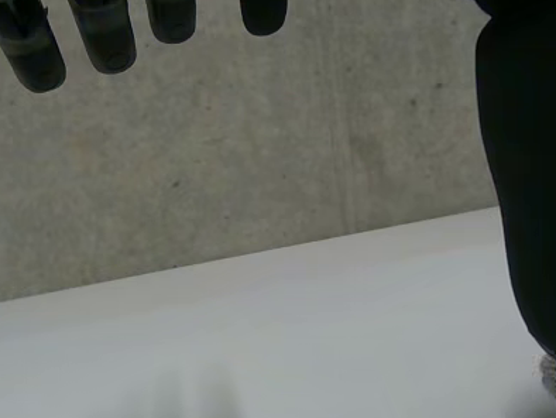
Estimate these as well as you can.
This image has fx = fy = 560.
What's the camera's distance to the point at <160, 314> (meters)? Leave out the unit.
0.498
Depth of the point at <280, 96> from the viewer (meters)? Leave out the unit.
0.673
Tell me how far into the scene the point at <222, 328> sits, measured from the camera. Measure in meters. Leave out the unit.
0.433
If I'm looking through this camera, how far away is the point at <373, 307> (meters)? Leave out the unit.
0.430
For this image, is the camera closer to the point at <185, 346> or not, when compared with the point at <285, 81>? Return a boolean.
true
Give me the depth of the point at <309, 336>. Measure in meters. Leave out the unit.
0.389
